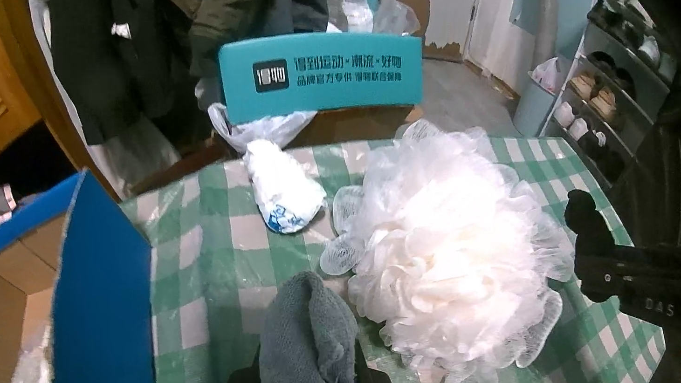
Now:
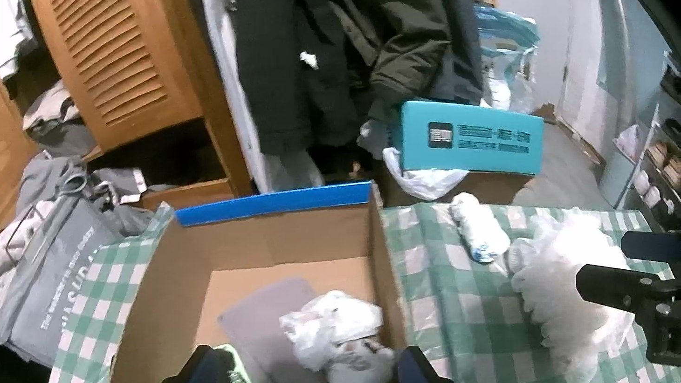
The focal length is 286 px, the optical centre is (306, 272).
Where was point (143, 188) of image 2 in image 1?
[13, 204]
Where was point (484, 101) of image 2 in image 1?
[333, 27]
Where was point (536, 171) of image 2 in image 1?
[416, 101]
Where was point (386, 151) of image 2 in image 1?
[210, 108]
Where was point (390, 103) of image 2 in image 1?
[202, 52]
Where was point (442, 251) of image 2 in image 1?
[222, 229]
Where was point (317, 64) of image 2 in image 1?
[130, 33]
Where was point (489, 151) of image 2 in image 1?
[343, 83]
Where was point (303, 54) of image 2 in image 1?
[114, 27]
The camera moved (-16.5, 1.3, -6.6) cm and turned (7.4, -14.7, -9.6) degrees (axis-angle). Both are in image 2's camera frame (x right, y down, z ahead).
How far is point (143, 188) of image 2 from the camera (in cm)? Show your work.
In image 1: (13, 204)
Lens distortion: too large to triangulate
Depth ≈ 80.7 cm
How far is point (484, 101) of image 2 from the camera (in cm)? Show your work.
In image 1: (333, 27)
Lens distortion: too large to triangulate
Depth ≈ 43.1 cm
